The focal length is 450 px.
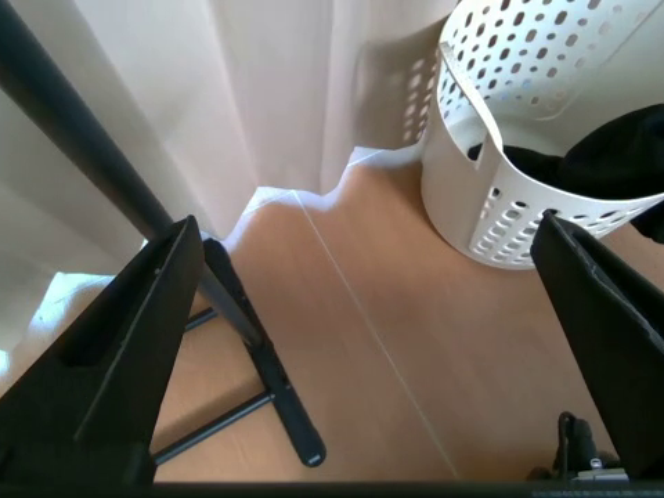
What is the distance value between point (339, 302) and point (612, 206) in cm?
43.9

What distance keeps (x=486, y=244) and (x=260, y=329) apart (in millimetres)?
388

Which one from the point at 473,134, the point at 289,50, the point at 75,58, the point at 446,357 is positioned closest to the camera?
the point at 75,58

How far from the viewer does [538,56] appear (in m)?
0.771

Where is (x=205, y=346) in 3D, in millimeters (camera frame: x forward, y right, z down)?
(762, -212, 163)

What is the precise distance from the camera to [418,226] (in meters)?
0.848

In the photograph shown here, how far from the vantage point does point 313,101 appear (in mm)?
603

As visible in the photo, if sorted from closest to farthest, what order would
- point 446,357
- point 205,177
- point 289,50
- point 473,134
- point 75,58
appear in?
point 75,58, point 289,50, point 205,177, point 446,357, point 473,134

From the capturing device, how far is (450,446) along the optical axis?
0.701 m

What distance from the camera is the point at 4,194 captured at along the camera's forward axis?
0.510 meters

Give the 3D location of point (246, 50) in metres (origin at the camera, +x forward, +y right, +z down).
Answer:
(0.545, -0.102, -0.238)

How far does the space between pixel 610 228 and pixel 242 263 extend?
0.582m

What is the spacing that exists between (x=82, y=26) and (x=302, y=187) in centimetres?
47.9

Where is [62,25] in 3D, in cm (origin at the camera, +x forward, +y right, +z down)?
(38.2, -22.6, -18.8)

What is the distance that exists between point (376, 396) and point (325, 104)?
45.4cm

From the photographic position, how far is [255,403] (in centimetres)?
70.5

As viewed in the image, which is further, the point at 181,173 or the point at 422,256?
the point at 422,256

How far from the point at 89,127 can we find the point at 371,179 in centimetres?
70.2

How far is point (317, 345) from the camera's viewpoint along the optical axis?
30.01 inches

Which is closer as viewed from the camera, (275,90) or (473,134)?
(275,90)

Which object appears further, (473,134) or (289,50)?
(473,134)

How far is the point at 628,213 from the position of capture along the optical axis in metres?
0.555

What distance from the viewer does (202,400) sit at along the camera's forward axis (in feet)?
2.390
